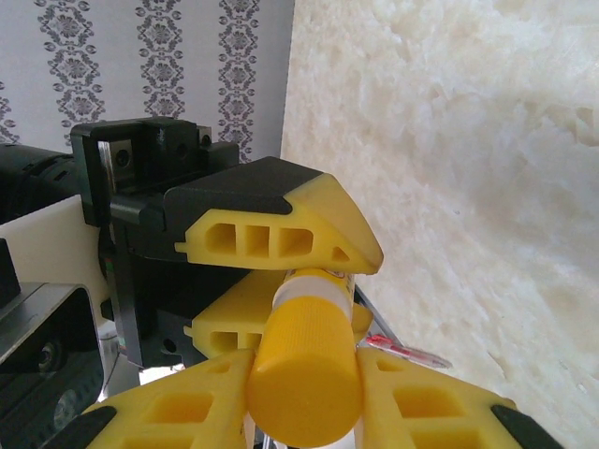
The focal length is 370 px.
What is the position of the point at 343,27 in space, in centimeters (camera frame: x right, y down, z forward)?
(5.5, -25.4, 46.1)

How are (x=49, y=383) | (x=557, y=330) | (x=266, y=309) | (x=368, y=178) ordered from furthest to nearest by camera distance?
(x=368, y=178)
(x=557, y=330)
(x=266, y=309)
(x=49, y=383)

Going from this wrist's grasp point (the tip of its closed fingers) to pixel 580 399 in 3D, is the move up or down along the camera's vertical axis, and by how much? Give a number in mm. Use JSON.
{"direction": "down", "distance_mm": 79}

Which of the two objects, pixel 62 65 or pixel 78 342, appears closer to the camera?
pixel 78 342

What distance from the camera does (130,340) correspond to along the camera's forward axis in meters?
0.141

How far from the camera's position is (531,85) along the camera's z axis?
0.822 ft

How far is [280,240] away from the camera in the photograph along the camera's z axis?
116 millimetres

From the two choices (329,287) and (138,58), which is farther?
(138,58)

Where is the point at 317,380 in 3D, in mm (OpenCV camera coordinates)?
(4, 30, 74)

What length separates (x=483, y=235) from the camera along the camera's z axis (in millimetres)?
301

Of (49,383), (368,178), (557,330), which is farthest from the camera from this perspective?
(368,178)

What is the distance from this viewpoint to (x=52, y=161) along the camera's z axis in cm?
16.6

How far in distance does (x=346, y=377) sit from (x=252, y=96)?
2.333 feet

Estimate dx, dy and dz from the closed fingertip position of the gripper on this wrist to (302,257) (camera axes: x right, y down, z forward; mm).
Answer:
(0, -26, 24)

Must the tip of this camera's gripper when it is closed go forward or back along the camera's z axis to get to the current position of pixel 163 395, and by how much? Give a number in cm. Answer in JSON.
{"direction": "back", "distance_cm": 2.4}

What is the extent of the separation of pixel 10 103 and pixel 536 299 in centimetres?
74.7

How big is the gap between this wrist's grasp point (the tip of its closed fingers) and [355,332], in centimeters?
4.1

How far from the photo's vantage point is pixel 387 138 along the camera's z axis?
1.328 feet

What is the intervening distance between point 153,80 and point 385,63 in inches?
17.02

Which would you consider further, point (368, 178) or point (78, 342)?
point (368, 178)

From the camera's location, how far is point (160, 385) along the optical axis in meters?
0.071

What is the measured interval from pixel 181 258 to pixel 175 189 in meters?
0.023

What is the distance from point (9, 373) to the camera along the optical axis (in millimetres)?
81

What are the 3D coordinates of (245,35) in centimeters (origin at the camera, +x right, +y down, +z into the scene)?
(-9.7, -34.7, 65.5)

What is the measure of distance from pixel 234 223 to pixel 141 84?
62.9 centimetres

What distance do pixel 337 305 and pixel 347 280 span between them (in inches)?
1.19

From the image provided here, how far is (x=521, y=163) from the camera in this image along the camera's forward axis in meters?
0.263
